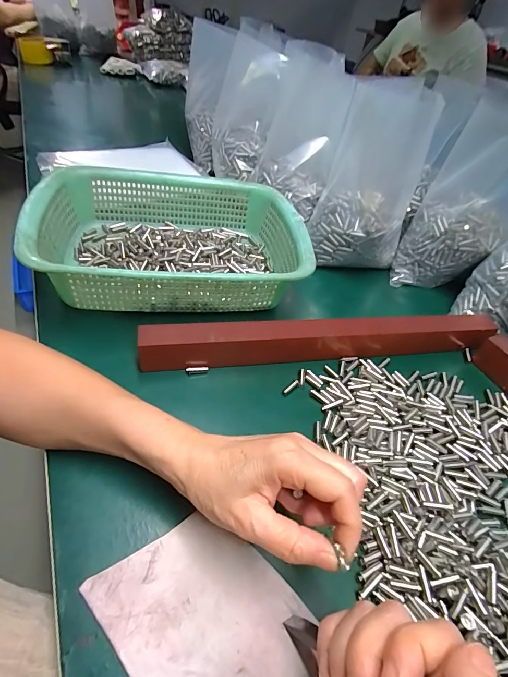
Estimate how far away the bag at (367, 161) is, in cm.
48.0
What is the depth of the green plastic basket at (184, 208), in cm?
41.6
